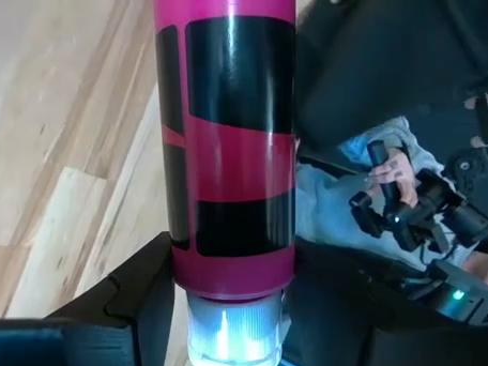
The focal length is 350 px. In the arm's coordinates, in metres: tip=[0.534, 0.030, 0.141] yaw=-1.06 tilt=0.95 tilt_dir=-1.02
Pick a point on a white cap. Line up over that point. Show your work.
White cap: at (234, 333)
Going straight down, the gripper lands at: (23, 190)
Error right in the picture ≈ -0.026 m (as if seen from straight overhead; perspective puts the point's pixel right of the landing spot)
Error up in the picture ≈ -0.005 m
Picture right, in the arm's axes = (cos(yaw), sin(yaw)) = (cos(-1.06), sin(-1.06)) = (0.489, -0.872)
Picture up, in the arm's axes = (-sin(yaw), cos(yaw)) = (0.872, 0.489)
Move = error right × picture right + error up × picture up = -0.026 × (0.489, -0.872) + (-0.005) × (0.872, 0.489) = (-0.017, 0.020) m
New position = tip + move = (0.534, 0.030) + (-0.017, 0.020) = (0.517, 0.050) m
Length of the move = √((-0.017)² + 0.020²) = 0.026 m
Already lined up (within 0.02 m)? 0.026 ≥ 0.02, so no
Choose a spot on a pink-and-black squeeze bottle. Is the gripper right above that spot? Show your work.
Pink-and-black squeeze bottle: at (225, 39)
Going straight down, the gripper lands at: (23, 190)
Error right in the picture ≈ -0.021 m (as if seen from straight overhead; perspective puts the point's pixel right of the landing spot)
Error up in the picture ≈ 0.060 m
Picture right, in the arm's axes = (cos(yaw), sin(yaw)) = (cos(-1.06), sin(-1.06)) = (0.489, -0.872)
Picture up, in the arm's axes = (-sin(yaw), cos(yaw)) = (0.872, 0.489)
Move = error right × picture right + error up × picture up = -0.021 × (0.489, -0.872) + 0.060 × (0.872, 0.489) = (0.042, 0.048) m
New position = tip + move = (0.534, 0.030) + (0.042, 0.048) = (0.576, 0.078) m
Length of the move = √(0.042² + 0.048²) = 0.064 m
Lined up (within 0.02 m)? 0.064 ≥ 0.02, so no
